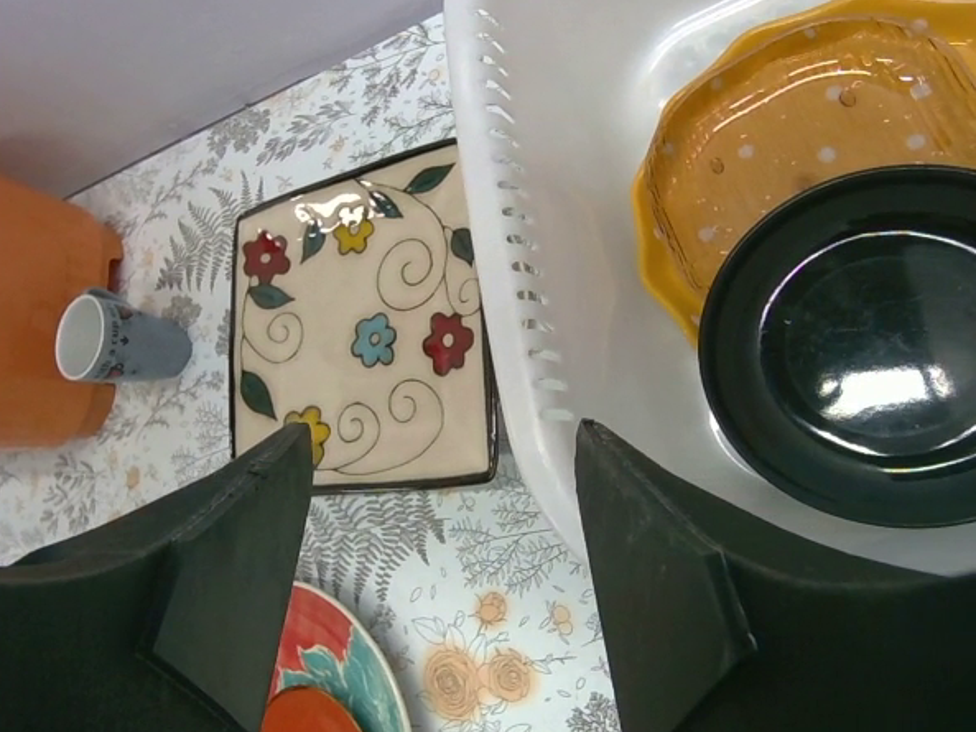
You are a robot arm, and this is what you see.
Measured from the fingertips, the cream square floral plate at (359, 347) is 0.282m away.
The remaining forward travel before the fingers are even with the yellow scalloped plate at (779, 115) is 0.226m.
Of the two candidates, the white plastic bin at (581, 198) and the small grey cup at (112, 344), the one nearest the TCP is the white plastic bin.
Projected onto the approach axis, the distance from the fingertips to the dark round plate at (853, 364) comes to 0.096m.
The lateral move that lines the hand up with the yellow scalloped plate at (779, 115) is 0.170m right.
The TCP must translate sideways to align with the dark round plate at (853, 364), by 0.177m right.
